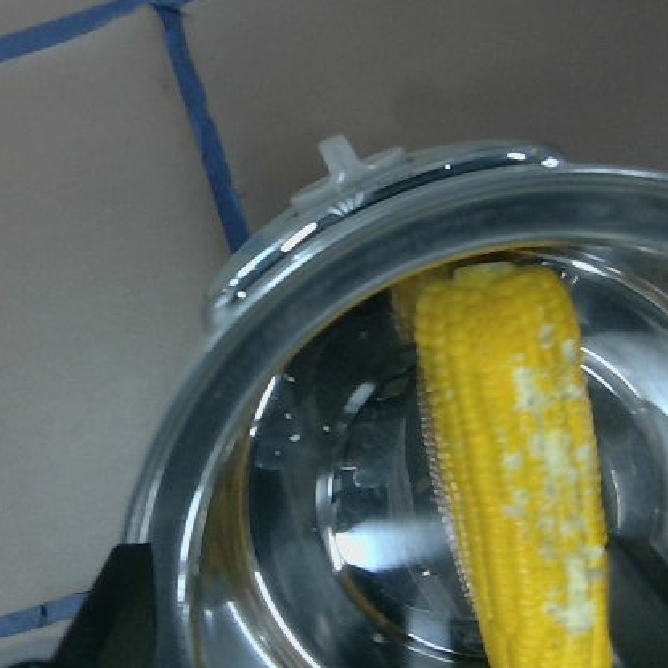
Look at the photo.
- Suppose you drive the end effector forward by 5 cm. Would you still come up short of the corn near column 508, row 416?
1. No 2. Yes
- 2
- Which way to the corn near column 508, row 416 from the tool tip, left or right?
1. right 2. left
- 1
